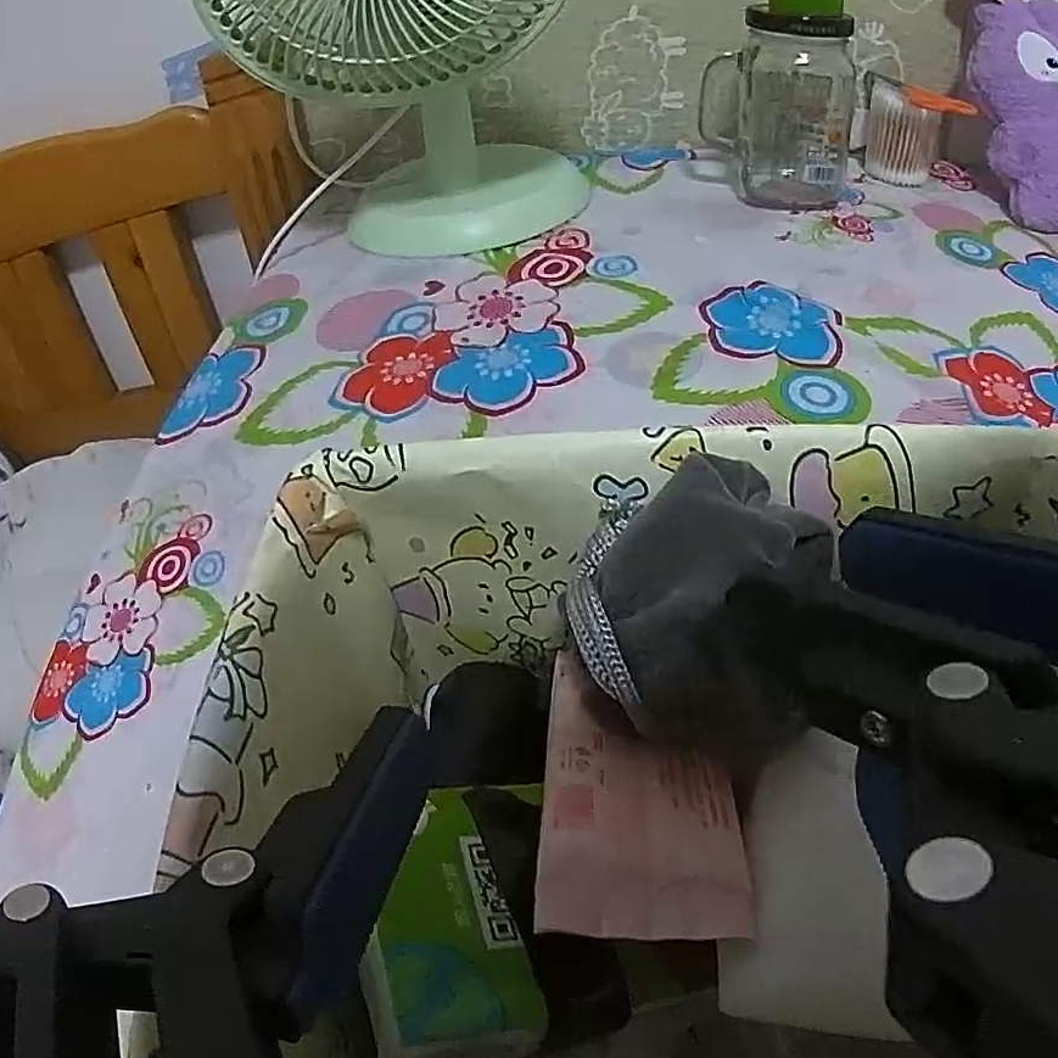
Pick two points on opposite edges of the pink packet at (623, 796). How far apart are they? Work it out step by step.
Physical size: about 3.7 cm
Endpoints: (544, 790), (734, 806)
Apparent size = sqrt((734 - 544)^2 + (806 - 790)^2) = 191 px
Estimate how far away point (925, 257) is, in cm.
43.7
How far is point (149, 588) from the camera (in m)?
0.26
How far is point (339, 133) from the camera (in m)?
0.54
